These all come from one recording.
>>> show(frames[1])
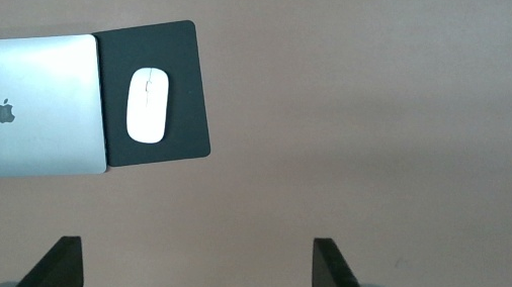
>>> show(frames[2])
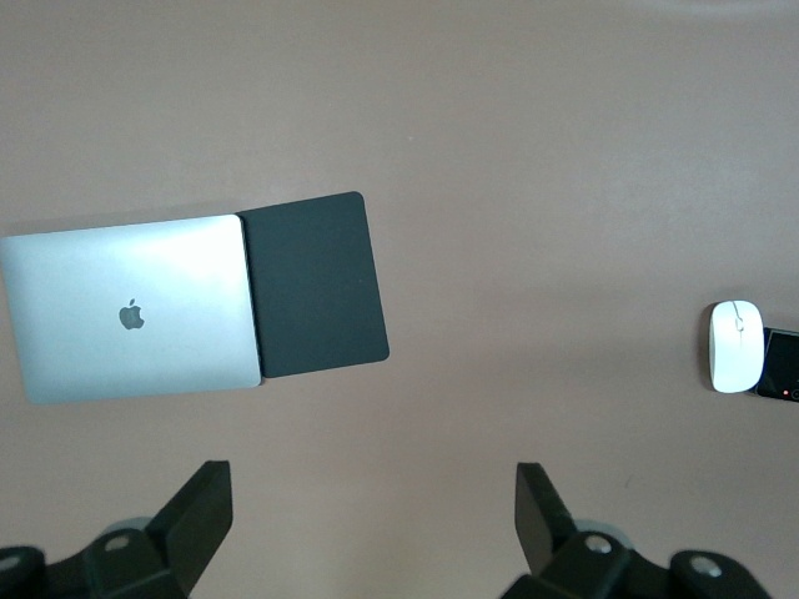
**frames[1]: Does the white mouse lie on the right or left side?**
Left.

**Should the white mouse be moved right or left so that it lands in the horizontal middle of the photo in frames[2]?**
Left.

